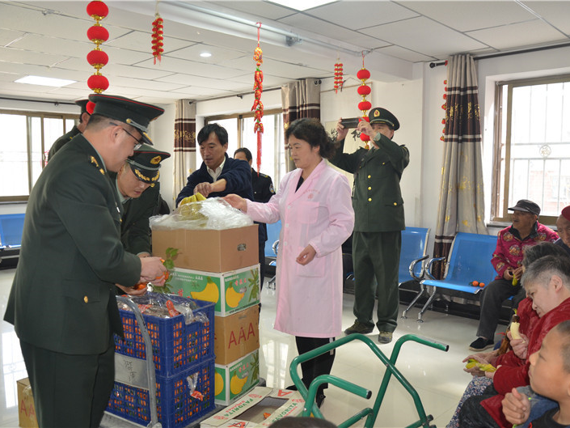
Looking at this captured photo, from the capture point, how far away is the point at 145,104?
1.75 metres

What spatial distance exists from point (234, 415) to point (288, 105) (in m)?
5.04

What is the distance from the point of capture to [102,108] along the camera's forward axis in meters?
1.66

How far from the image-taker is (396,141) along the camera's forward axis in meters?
5.77

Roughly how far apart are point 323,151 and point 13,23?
9.77 ft

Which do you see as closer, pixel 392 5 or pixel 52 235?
pixel 52 235

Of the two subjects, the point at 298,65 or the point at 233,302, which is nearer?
the point at 233,302

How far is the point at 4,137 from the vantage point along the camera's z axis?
8.26 meters

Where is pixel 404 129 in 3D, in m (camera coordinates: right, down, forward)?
(1.41, -0.99, 5.65)

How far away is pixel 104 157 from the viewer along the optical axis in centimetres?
170

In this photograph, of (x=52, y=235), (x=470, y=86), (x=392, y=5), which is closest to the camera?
(x=52, y=235)

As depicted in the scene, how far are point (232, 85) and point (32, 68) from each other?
2571 mm

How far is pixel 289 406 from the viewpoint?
7.16 ft

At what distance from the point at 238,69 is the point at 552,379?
5.14 meters

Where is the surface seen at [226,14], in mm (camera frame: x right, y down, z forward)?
(-458, -1564, 3759)

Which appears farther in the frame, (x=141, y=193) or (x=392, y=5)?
(x=392, y=5)

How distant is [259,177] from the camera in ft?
15.0

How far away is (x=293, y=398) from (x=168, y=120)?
7619 millimetres

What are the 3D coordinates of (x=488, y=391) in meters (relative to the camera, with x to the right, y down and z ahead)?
(0.86, 0.75, 2.01)

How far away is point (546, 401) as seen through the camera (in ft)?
4.95

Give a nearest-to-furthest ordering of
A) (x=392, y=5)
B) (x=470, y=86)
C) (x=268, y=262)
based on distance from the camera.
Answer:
(x=392, y=5) → (x=470, y=86) → (x=268, y=262)

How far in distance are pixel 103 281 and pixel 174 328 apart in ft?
1.89

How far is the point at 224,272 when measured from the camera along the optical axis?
2.42 m
